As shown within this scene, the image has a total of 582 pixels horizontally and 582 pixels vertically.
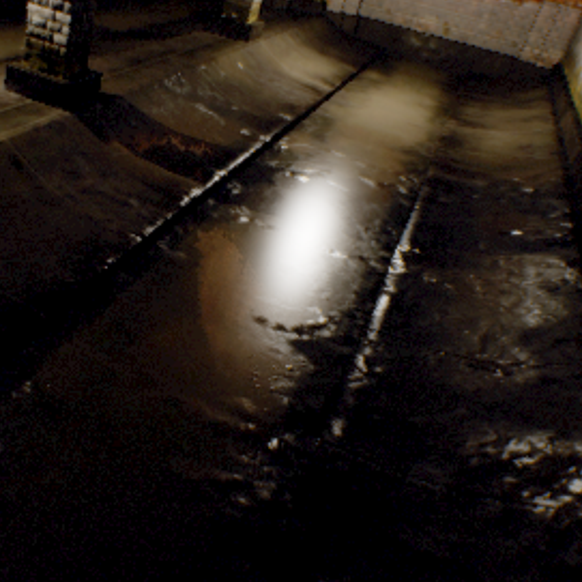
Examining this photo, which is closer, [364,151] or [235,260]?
[235,260]

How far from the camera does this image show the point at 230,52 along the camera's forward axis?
9.19m

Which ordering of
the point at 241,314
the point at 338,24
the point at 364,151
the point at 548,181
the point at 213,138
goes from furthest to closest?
the point at 338,24 → the point at 364,151 → the point at 548,181 → the point at 213,138 → the point at 241,314

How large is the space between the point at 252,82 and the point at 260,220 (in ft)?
12.2

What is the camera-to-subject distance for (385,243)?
631 centimetres

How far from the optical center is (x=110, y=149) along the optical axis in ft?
18.9

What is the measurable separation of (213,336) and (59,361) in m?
1.03

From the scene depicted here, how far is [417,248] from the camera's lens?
6.08 metres

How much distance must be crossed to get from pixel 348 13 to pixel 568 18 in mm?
3919

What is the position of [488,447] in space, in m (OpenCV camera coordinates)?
(0.97, 0.79, 3.85)

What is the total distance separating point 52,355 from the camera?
3.72m

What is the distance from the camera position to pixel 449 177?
7.99 meters

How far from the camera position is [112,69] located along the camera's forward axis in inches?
280

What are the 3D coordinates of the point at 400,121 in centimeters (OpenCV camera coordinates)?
(147, -244, 1015)

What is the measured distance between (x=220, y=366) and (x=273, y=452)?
683 millimetres

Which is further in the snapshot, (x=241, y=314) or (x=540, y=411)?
(x=241, y=314)

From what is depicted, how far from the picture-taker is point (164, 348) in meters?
4.08

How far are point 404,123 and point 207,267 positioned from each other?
5924 millimetres

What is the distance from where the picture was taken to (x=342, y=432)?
12.3 feet

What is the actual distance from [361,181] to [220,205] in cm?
206

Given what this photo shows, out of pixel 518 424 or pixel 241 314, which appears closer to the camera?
pixel 518 424

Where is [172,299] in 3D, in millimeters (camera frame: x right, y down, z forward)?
(-813, 53, 4557)

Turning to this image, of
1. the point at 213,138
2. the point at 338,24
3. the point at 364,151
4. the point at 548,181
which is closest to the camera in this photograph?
the point at 213,138
